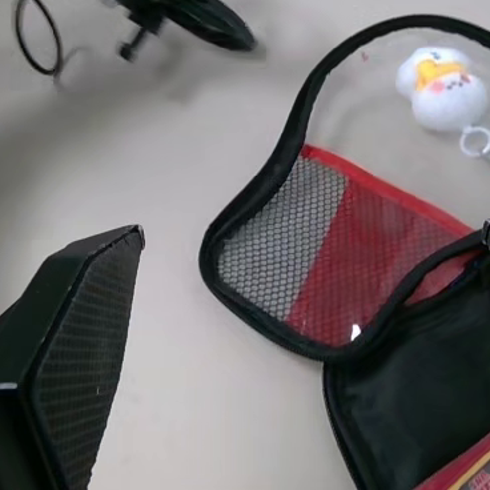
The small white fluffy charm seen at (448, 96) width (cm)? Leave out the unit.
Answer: 4.4
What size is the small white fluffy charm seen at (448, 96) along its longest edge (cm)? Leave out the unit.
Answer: 6.9
